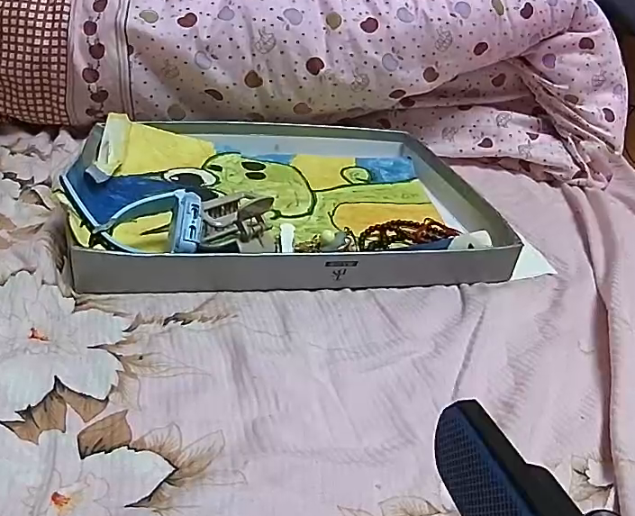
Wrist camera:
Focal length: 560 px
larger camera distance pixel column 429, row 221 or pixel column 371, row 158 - pixel column 371, row 158
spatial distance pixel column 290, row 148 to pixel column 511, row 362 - 13.4 in
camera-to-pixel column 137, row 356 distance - 11.6 in
